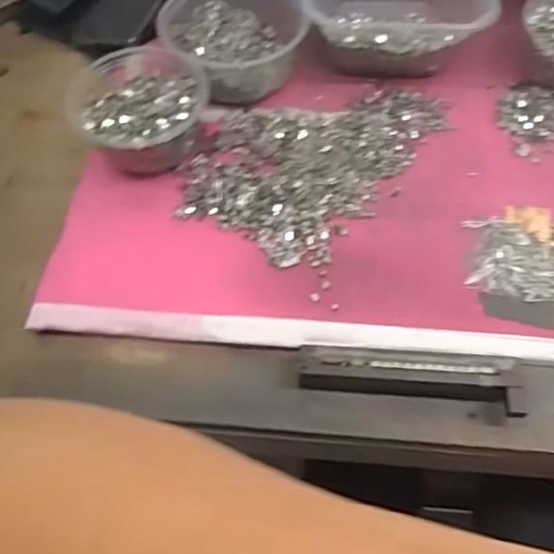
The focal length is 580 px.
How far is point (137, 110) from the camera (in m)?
0.482
